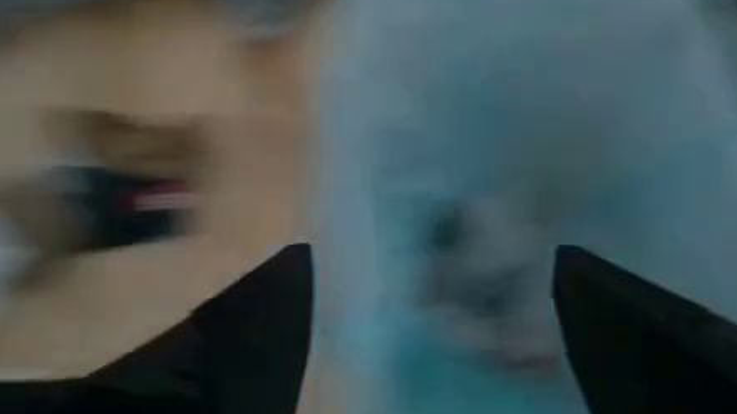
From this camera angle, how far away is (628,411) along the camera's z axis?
0.079 m

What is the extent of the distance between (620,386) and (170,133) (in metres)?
0.477

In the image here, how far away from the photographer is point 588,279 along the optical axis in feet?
0.292

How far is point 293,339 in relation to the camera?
90 millimetres

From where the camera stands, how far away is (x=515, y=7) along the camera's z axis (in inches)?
10.77

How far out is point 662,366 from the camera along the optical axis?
0.070m

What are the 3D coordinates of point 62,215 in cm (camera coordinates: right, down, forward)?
(-26.8, 0.7, 48.2)

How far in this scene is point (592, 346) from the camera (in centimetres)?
8.9

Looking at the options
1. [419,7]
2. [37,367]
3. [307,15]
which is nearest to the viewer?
[419,7]

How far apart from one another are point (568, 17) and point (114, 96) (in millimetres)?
437

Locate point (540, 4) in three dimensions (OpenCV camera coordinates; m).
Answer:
(0.088, -0.104, 0.272)

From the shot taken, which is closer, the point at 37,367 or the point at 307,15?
the point at 37,367

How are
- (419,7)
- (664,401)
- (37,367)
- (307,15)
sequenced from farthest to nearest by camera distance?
(307,15) > (37,367) > (419,7) > (664,401)

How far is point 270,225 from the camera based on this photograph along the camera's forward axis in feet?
1.639

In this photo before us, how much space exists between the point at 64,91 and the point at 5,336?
232 mm

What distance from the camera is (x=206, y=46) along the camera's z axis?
0.556 metres

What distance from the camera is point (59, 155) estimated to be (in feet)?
1.658

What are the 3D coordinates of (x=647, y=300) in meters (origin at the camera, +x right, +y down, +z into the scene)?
(0.041, 0.014, 0.080)

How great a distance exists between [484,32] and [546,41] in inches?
1.36

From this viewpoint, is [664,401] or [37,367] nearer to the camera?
[664,401]

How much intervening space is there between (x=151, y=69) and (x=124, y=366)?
540mm

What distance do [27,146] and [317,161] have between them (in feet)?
0.890

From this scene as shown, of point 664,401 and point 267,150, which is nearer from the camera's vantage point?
point 664,401
